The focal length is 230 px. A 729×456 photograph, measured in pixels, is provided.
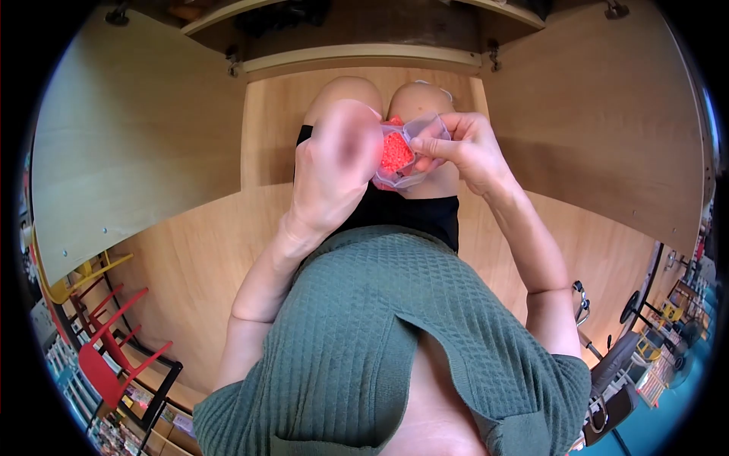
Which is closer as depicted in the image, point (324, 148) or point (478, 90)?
point (324, 148)

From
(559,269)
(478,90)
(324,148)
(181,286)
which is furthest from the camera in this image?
(181,286)

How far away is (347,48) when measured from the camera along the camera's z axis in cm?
53.5

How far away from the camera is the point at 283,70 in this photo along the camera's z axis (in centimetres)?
55.8

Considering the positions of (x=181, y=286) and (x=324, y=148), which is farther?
(x=181, y=286)

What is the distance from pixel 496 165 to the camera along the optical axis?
0.713 ft

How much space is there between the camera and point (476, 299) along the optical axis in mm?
205

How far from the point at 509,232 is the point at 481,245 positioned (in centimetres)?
64.4

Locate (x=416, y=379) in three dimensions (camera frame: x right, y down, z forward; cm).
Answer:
(3.0, 11.6, 14.8)

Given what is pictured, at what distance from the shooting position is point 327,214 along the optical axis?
205 mm

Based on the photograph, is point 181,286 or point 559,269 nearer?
point 559,269

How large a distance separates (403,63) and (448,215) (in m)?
0.499

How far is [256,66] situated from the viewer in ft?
1.740

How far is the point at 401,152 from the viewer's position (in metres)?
0.268

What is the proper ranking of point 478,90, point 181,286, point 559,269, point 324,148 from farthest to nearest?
point 181,286 > point 478,90 > point 559,269 > point 324,148

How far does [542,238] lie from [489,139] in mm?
144

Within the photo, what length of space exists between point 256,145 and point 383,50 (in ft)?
1.660

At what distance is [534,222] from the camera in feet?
0.786

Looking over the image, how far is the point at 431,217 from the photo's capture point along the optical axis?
0.416 meters

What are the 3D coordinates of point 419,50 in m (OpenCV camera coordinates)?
(0.125, -0.520, 0.540)

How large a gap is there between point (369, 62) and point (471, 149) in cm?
56.1

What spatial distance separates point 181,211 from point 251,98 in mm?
461

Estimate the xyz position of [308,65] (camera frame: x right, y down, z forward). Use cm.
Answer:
(-20.6, -48.4, 56.1)
